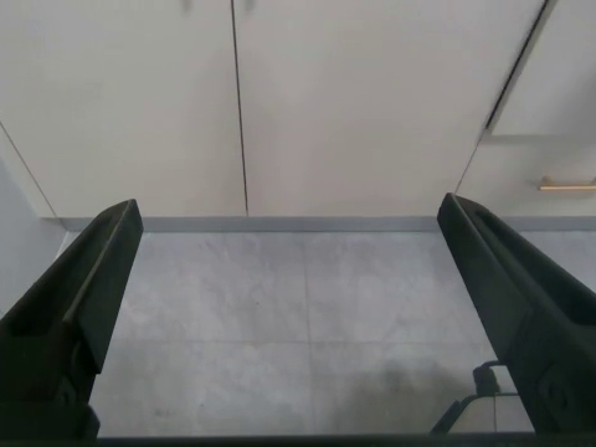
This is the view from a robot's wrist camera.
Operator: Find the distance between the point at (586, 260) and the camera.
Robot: 99.5 centimetres
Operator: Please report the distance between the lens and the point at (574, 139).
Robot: 77.3 centimetres
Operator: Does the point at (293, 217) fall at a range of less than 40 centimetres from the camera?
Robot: No
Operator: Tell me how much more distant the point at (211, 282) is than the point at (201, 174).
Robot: 13.1 centimetres
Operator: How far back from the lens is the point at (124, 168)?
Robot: 77.1 centimetres
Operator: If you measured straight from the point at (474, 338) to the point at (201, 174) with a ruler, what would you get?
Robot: 65.1 centimetres
